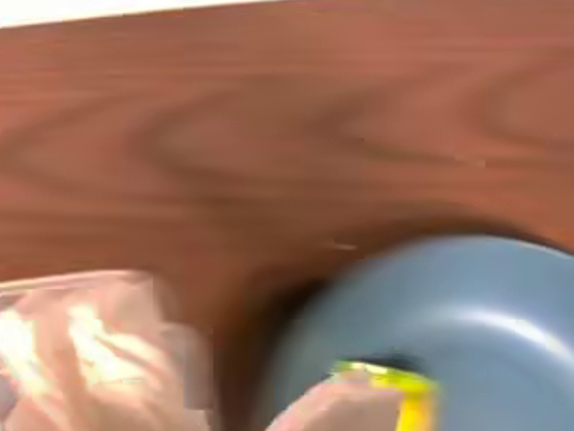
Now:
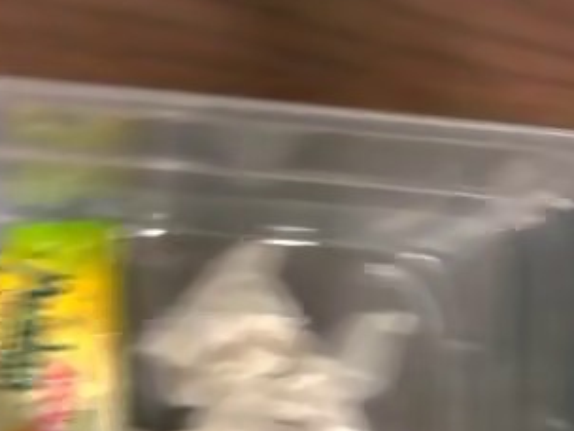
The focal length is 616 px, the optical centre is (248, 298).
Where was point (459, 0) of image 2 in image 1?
[156, 181]
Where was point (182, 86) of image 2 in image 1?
out of view
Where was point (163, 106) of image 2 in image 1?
out of view
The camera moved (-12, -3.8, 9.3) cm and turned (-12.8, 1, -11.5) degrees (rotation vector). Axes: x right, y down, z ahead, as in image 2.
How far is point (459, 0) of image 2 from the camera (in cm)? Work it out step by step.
Same point in image 1: (156, 181)
Lens distortion: small
With the camera's turn undone = (156, 181) rotated by (12.8, -1, 11.5) degrees = (179, 11)
Shift in x = 179 - 459 = -280 px
Pixels from centre = 179 - 248 = -69 px
Depth = (focal length * move right - pixels from centre * move ahead) / shift = (616 * (-12) - (-69) * 9.3) / (-280) = (-7392 - (-641.7)) / (-280) = -6750.3 / (-280) = 24.1 cm
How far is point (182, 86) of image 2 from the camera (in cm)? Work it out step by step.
Same point in image 1: out of view, so can't triangulate
Estimated depth ≈ 23.2 cm
